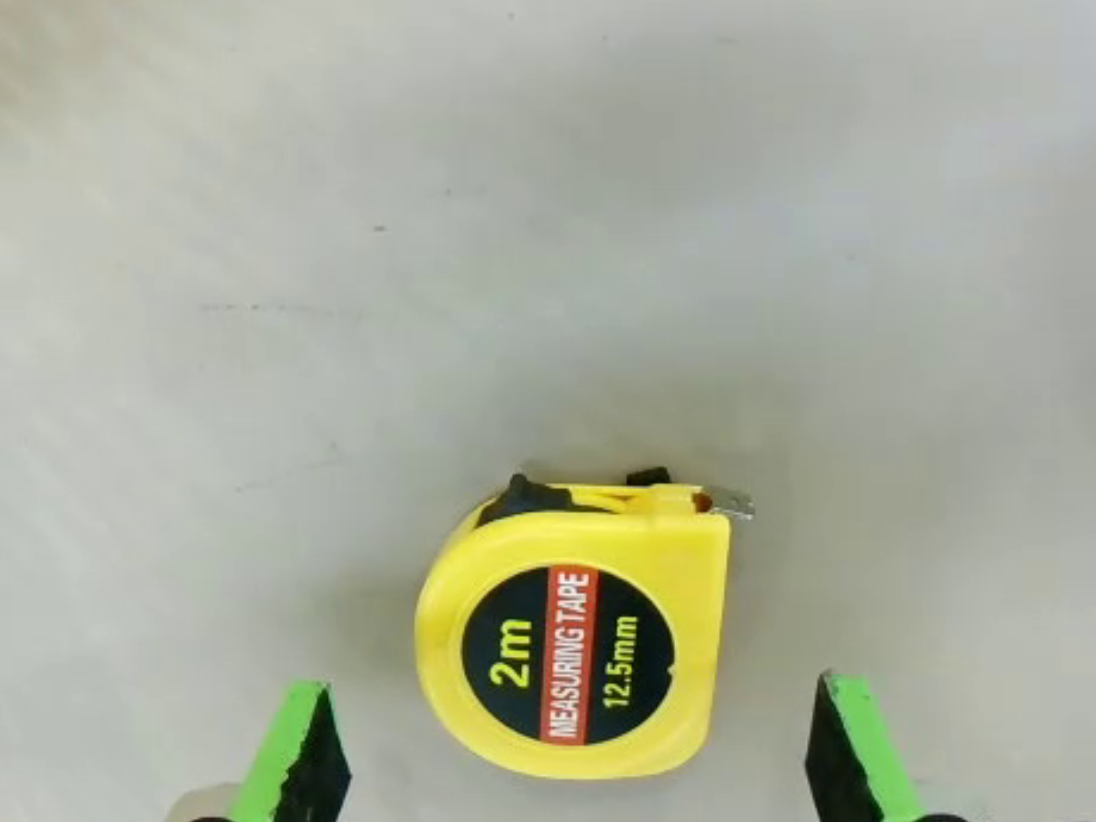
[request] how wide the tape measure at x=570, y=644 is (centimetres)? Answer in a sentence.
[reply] The tape measure at x=570, y=644 is approximately 5.4cm in width.
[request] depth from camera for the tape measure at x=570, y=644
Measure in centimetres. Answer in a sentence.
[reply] The distance from the camera to the tape measure at x=570, y=644 is 15.4cm.
